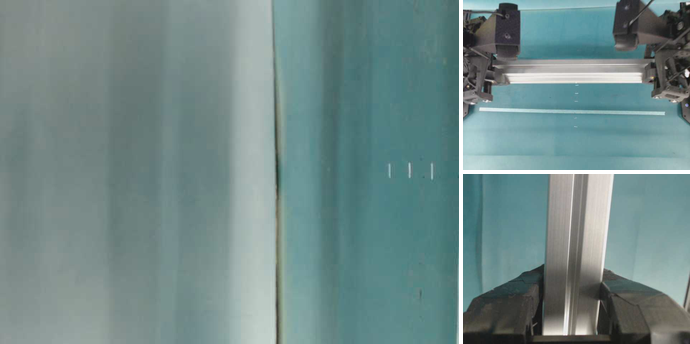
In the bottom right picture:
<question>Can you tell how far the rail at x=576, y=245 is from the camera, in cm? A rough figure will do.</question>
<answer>Looks like 11 centimetres.</answer>
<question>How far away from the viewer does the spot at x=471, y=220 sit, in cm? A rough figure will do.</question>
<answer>48 centimetres from the camera.</answer>
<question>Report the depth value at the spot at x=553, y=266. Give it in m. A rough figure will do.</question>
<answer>The spot at x=553, y=266 sits about 0.11 metres away.</answer>
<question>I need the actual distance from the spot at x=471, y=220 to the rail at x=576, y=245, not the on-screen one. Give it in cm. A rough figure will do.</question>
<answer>Straight line: 43 centimetres.</answer>
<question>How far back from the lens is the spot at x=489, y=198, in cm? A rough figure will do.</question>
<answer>47 centimetres or so.</answer>
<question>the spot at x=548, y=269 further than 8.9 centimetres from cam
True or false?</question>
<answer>True</answer>
